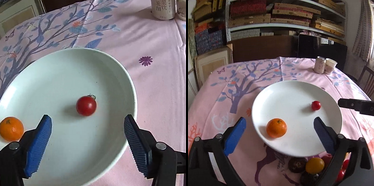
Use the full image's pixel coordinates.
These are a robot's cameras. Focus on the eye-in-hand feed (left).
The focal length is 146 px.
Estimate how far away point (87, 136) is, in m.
0.196
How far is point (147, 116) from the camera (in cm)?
19.1
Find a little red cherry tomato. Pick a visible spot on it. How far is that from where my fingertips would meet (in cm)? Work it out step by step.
Where the fingertips would meet: at (89, 120), depth ≈ 12.9 cm
Little red cherry tomato: at (86, 105), depth ≈ 20.3 cm
Ahead = object depth - fingertip depth = 20.3 - 12.9 = 7.4 cm
Right of the fingertips ≈ -0.4 cm
Down from the fingertips ≈ -0.1 cm
Distance = sqrt(ahead^2 + right^2 + down^2) = sqrt(7.4^2 + (-0.4)^2 + (-0.1)^2) = 7.4 cm
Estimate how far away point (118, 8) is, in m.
0.401
